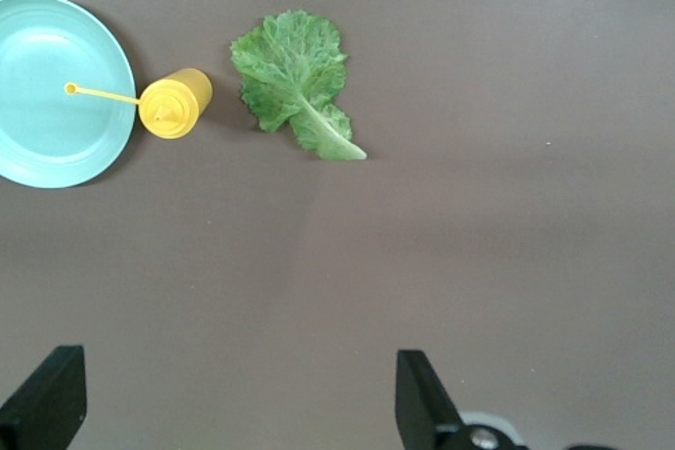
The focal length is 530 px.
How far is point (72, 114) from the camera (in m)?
0.566
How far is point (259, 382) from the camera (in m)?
0.647
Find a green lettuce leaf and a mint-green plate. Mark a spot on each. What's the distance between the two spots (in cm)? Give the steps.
Green lettuce leaf: at (287, 59), depth ≈ 53.6 cm
Mint-green plate: at (22, 45), depth ≈ 54.7 cm
Difference across the image ≈ 27.5 cm
Depth difference = 54.7 − 53.6 = 1.1 cm
Distance = √(difference across the image² + depth difference²) = √(27.5² + 1.1²) = 27.5 cm
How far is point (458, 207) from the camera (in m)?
0.590
